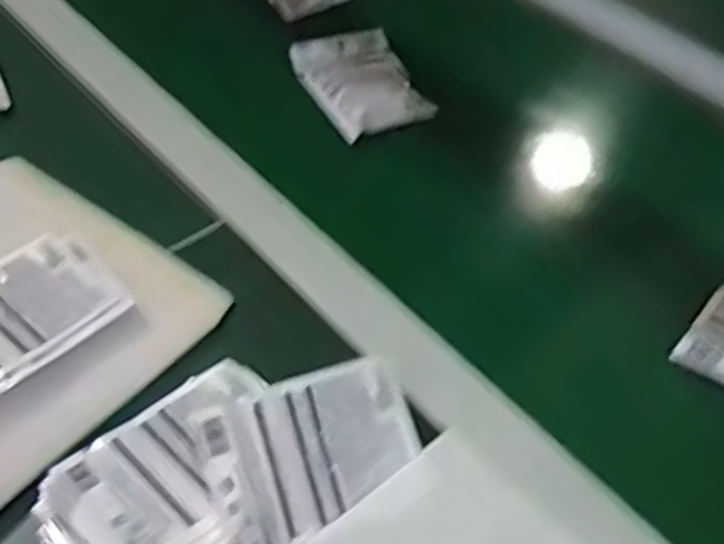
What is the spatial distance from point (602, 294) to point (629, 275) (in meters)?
0.028

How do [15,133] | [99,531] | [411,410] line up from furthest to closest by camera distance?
[15,133] > [411,410] > [99,531]

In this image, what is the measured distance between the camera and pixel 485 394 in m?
0.547

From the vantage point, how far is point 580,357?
2.603ft

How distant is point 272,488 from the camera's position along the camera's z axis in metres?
0.497

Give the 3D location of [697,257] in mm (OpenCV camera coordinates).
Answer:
(292, -11, 756)

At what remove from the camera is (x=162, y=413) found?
541 millimetres

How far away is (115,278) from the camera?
24.19 inches

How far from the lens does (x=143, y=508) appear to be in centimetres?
48.1

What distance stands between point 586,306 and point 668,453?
15.4cm

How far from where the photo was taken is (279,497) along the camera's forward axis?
49.7cm

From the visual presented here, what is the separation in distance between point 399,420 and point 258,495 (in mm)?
103

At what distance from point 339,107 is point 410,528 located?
405mm

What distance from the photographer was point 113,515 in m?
0.479

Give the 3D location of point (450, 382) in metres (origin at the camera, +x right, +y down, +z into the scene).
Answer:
(0.057, 0.073, 0.553)

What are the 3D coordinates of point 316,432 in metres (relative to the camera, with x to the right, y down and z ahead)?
(-0.028, 0.100, 0.521)

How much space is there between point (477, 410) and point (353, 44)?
0.427 meters

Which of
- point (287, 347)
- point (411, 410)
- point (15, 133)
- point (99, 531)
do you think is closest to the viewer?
point (99, 531)

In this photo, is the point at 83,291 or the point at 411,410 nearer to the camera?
the point at 411,410

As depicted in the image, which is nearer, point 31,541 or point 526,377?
point 31,541

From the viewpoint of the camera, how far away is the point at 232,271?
65.9 cm

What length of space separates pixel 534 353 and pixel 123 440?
419 mm

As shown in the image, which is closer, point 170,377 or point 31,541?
point 31,541
